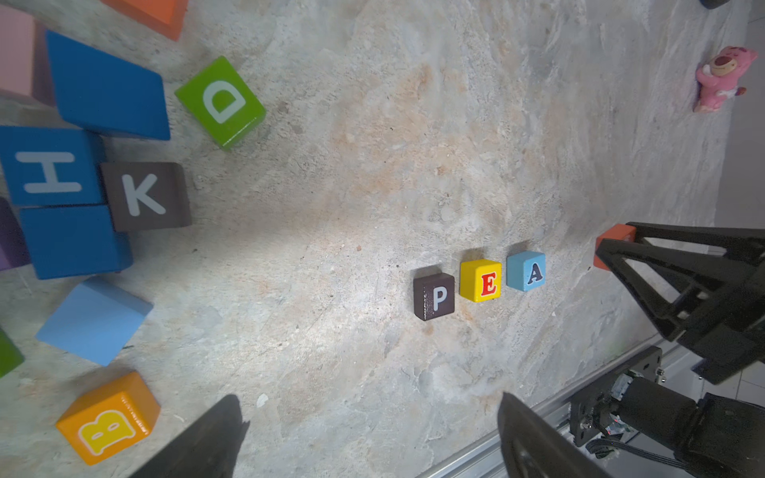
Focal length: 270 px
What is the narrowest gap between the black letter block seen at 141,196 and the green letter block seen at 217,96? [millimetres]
20
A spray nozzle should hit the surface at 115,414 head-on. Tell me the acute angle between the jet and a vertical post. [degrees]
1
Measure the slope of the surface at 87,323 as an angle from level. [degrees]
0
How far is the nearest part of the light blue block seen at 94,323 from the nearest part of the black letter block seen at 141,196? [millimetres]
25
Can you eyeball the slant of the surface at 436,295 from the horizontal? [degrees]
4
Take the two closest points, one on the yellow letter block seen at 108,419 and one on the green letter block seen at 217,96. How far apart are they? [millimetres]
121
